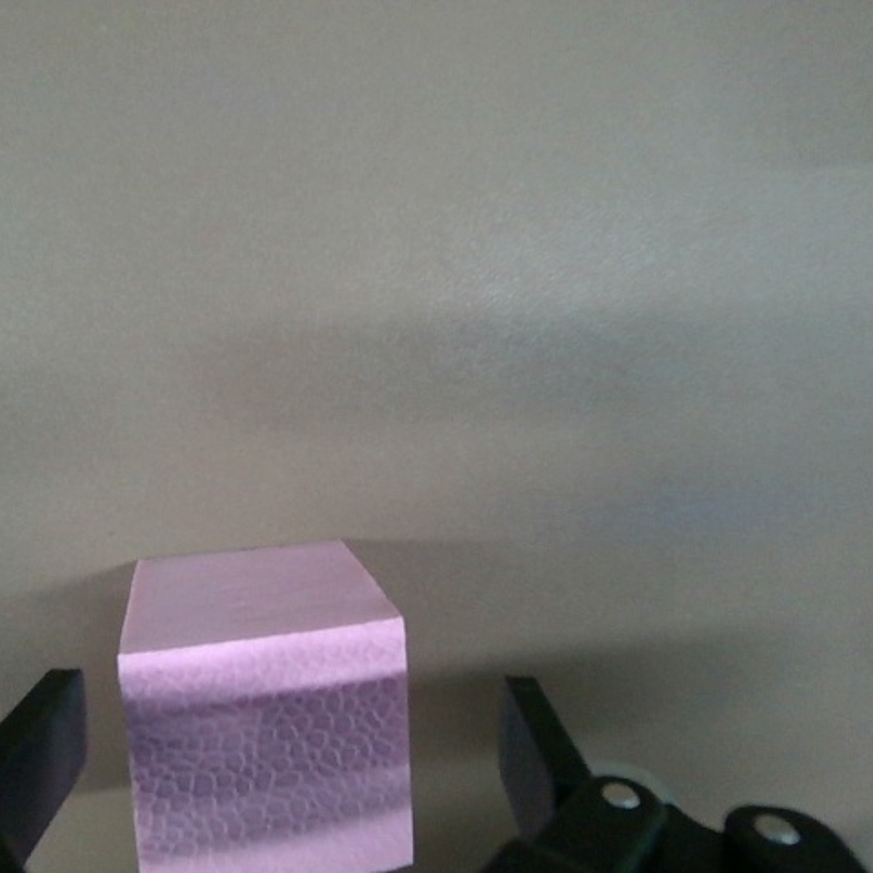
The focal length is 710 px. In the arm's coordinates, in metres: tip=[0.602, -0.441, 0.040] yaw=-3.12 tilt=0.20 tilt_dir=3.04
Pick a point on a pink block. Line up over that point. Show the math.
Pink block: pixel (264, 719)
Spot straight below the gripper: (294, 710)
Offset right in the image ~ -0.009 m
Offset up in the image ~ 0.011 m
Image right, in the arm's axes = (cos(yaw), sin(yaw)) = (cos(-3.12), sin(-3.12)) = (-1.000, -0.022)
Image up, in the arm's axes = (-sin(yaw), cos(yaw)) = (0.022, -1.000)
Move = offset right * image right + offset up * image up = -0.009 * (-1.000, -0.022) + 0.011 * (0.022, -1.000) = (0.009, -0.011) m
Goal = tip + move = (0.602, -0.441) + (0.009, -0.011) = (0.611, -0.452) m
Length of the move = sqrt(0.009**2 + (-0.011)**2) = 0.014 m
Lined up to begin with (within 0.02 m)? 0.014 < 0.02, so yes
